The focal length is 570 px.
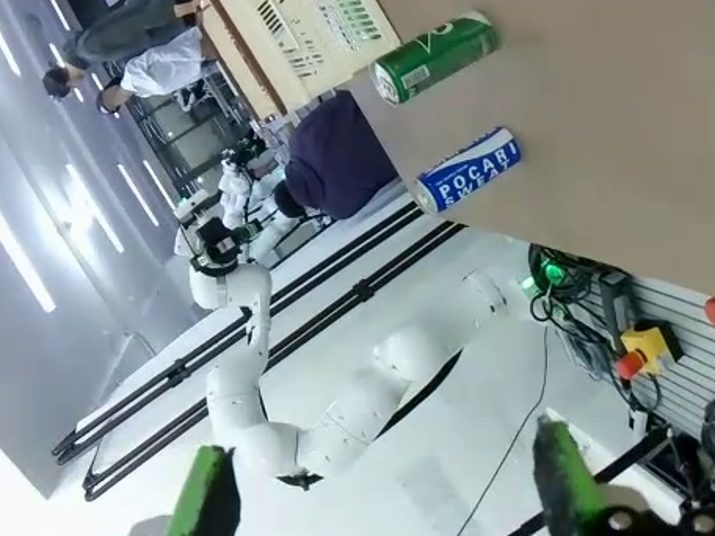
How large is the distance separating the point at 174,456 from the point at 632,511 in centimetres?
175.5

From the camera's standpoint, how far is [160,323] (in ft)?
16.20

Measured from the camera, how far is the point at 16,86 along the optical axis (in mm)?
4718

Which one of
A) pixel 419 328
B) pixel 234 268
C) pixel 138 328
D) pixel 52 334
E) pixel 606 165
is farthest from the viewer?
pixel 138 328

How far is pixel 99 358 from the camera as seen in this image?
11.200ft

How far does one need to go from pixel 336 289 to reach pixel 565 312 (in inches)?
34.15

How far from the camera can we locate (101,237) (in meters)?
4.85

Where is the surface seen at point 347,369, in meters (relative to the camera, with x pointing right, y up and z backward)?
(-0.032, -0.306, -1.686)

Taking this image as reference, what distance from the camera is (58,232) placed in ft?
13.01

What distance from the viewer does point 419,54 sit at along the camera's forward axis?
0.54 metres

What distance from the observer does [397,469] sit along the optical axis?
4.596 feet

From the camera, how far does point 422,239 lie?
70.61 inches

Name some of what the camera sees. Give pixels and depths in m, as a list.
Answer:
- green can (433, 57): 0.544 m

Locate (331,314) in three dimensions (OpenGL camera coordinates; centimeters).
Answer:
(-8.2, -14.4, -176.0)

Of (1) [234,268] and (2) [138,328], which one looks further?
(2) [138,328]

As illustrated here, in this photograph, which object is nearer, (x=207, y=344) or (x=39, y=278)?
(x=207, y=344)

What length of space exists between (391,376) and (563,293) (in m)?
0.36

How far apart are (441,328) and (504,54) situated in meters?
0.60
